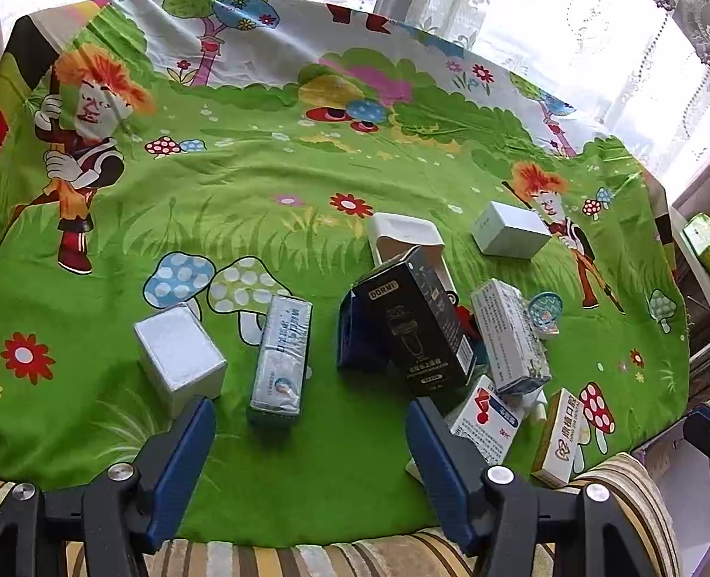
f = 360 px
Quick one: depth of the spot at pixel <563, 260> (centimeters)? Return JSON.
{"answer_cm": 41.0}

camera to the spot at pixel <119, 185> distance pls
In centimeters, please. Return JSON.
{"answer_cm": 24.7}

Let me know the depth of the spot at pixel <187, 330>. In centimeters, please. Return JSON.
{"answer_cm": 16.9}

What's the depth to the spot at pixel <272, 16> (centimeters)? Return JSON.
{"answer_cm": 40.8}

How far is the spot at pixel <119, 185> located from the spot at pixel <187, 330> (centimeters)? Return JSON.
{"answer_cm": 17.4}

